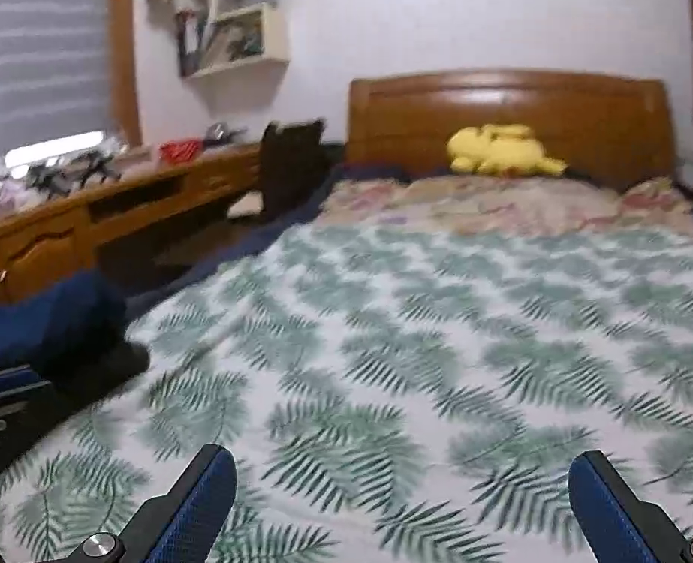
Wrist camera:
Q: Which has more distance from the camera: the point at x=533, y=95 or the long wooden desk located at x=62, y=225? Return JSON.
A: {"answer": "point at x=533, y=95"}
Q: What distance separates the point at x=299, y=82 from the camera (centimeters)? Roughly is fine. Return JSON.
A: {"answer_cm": 224}
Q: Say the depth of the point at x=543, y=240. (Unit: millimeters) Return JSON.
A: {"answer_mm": 1104}
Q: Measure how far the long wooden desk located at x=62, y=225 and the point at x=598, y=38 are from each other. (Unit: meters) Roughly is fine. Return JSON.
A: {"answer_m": 2.22}
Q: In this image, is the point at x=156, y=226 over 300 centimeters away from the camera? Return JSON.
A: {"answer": false}
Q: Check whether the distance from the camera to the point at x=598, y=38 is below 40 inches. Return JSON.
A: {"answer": false}
